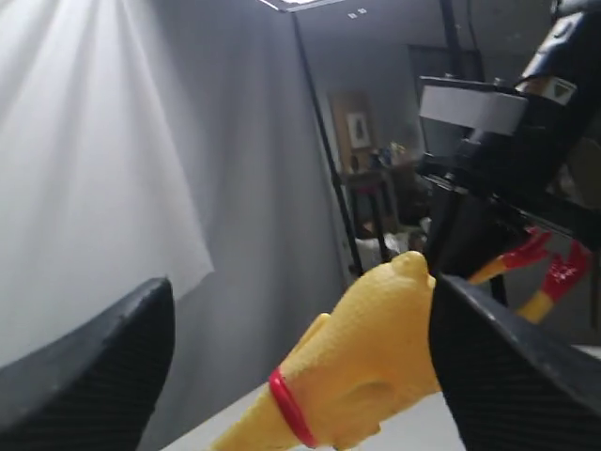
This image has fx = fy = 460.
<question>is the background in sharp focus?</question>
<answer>No, the background is soft and blurry.</answer>
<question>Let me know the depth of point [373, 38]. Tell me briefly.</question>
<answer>Depth: 361.7 centimeters.</answer>
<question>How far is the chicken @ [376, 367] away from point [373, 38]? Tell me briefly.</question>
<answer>About 367.2 centimeters apart.</answer>
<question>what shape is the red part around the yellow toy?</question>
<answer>a narrow curved band</answer>
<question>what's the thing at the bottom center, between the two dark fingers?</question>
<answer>a yellow rubber chicken toy</answer>
